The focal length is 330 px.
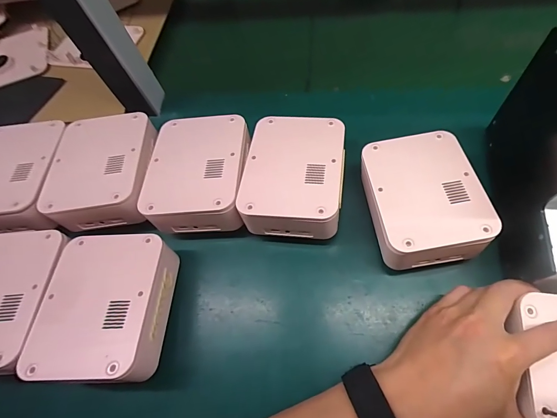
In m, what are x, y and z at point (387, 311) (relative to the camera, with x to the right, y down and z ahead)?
(0.107, 0.100, 0.311)

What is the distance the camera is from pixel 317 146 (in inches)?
13.27

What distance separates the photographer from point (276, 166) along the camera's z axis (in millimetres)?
335

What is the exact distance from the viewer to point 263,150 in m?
0.347

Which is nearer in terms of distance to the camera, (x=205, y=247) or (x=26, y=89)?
(x=205, y=247)

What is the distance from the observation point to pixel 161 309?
324 mm

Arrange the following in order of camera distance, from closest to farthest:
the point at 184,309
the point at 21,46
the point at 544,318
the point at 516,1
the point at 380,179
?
the point at 544,318 → the point at 380,179 → the point at 184,309 → the point at 516,1 → the point at 21,46

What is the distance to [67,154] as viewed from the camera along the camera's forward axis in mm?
385

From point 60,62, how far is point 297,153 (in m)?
0.418

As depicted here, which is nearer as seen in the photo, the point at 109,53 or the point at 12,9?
the point at 109,53

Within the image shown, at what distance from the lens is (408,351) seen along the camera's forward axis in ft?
0.803

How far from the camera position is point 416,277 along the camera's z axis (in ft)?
1.051

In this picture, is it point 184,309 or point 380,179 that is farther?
point 184,309

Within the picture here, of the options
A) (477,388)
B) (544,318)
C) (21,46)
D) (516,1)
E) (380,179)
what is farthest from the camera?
(21,46)

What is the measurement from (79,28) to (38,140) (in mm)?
134

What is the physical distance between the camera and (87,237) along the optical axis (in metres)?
0.349

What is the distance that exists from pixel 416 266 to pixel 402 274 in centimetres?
2.9

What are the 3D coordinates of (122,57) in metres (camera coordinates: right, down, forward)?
(-0.170, -0.168, 0.385)

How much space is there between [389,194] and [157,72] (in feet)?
1.263

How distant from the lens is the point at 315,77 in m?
0.461

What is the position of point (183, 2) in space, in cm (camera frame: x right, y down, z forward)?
(-16.4, -36.2, 60.0)

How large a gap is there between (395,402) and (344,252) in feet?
0.501

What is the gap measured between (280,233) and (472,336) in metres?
0.191
